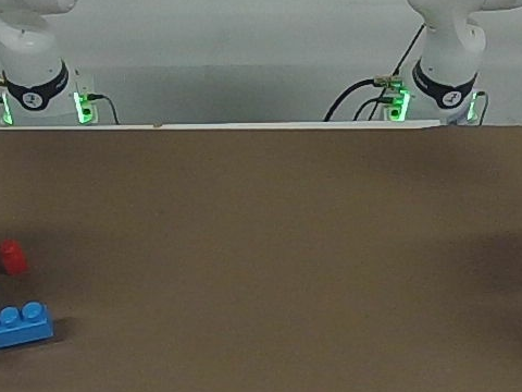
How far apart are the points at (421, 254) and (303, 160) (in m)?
0.28
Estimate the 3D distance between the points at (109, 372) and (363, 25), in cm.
127.6
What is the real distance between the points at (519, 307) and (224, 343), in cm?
45.5
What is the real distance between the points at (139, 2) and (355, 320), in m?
1.13
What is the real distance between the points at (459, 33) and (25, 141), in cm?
80.8
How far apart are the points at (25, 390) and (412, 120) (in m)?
0.93
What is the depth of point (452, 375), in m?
0.96
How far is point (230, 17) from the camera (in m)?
1.77
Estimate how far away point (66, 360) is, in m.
0.97
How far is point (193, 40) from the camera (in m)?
1.83
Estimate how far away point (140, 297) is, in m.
1.03
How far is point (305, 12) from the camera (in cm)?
176.9
